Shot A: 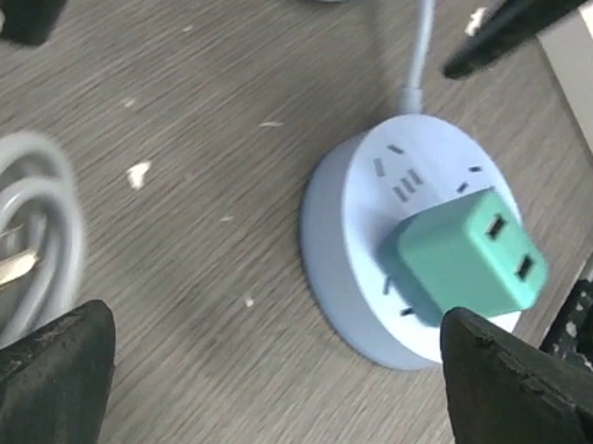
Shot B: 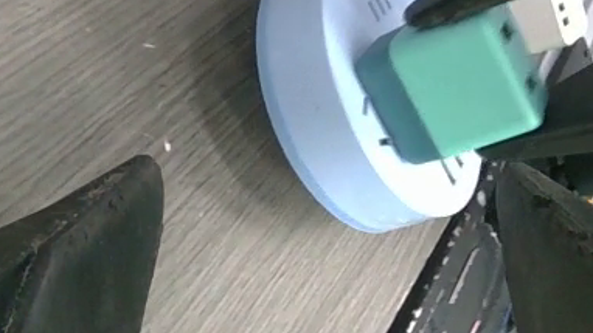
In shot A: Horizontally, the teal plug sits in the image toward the right.
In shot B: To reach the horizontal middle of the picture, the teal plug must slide left.
